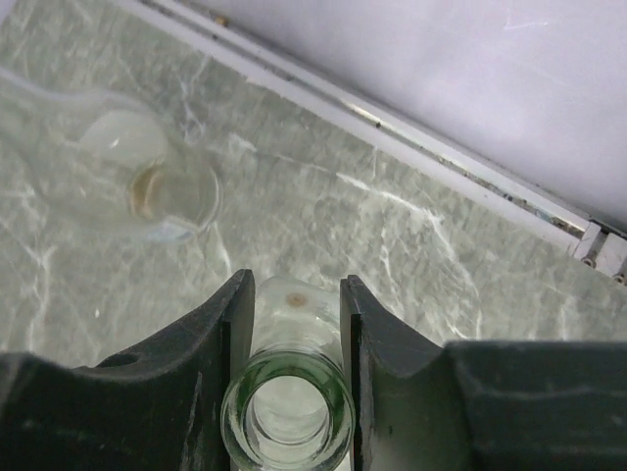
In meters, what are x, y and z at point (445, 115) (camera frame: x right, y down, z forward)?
(0.120, -0.110, 0.386)

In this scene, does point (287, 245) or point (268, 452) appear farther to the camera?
point (287, 245)

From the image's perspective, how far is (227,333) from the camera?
4.02 inches

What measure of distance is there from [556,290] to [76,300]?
42.7 centimetres

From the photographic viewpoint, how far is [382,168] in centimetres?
38.5

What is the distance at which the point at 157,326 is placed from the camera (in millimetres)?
384

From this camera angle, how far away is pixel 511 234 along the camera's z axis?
0.37 metres

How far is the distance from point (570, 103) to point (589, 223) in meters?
0.14

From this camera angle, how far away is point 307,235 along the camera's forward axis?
38.3cm

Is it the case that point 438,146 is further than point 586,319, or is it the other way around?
point 438,146

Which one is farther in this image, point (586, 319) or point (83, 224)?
point (83, 224)

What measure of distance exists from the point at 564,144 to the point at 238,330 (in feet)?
1.05

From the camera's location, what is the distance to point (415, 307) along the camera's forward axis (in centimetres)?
36.5

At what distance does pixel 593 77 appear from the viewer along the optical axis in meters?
0.25

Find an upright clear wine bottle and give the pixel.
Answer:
(288, 412)

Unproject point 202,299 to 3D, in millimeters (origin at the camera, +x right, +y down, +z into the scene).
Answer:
(-100, 58, 383)

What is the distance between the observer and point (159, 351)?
0.08 meters

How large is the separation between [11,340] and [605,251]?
547mm
